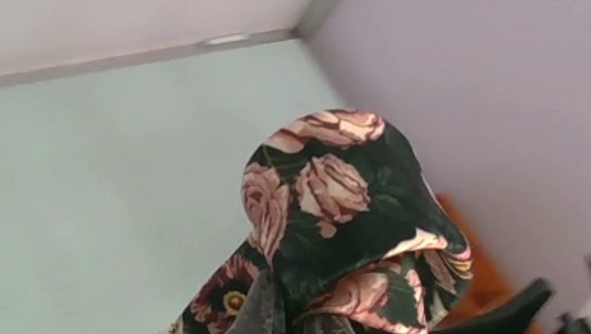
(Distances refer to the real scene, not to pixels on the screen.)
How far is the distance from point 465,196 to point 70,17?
0.586 meters

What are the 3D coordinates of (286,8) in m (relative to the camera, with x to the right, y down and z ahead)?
(-0.013, -0.245, 1.033)

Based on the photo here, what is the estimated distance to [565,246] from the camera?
86.8cm

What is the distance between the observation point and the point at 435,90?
0.952 m

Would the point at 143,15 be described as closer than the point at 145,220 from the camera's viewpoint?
No

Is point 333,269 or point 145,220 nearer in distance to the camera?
point 333,269

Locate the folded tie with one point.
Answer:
(338, 207)

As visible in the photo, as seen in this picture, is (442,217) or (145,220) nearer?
(442,217)

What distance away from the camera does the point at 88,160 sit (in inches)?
29.93

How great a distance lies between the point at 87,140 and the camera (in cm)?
77.6

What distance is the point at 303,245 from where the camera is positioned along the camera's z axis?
0.383ft

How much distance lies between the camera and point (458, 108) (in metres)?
0.932

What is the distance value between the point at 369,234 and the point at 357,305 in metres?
0.013

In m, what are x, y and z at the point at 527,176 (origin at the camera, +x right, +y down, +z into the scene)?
(0.317, 0.014, 0.882)

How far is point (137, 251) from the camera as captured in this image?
2.375 ft

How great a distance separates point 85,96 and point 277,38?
0.350m

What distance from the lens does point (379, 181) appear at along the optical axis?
121 millimetres

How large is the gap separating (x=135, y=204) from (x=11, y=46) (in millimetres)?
221
